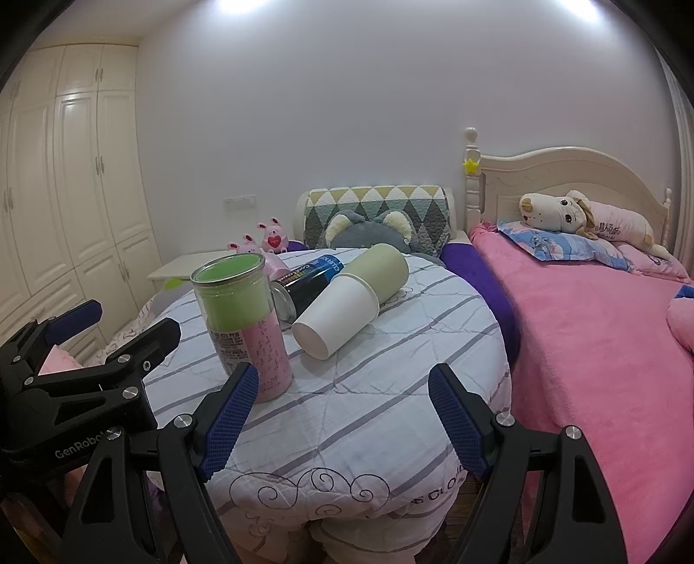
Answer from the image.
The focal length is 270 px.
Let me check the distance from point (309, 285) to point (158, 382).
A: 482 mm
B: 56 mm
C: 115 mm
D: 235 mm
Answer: D: 235 mm
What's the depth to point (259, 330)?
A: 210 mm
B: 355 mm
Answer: A: 210 mm
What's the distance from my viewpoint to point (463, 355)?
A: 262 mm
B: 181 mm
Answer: A: 262 mm
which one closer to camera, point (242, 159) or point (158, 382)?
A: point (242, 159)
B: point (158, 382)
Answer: B: point (158, 382)
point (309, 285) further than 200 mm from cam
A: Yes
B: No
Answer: A: Yes
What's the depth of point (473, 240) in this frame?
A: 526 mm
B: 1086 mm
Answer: B: 1086 mm
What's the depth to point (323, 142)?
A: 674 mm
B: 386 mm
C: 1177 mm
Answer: C: 1177 mm
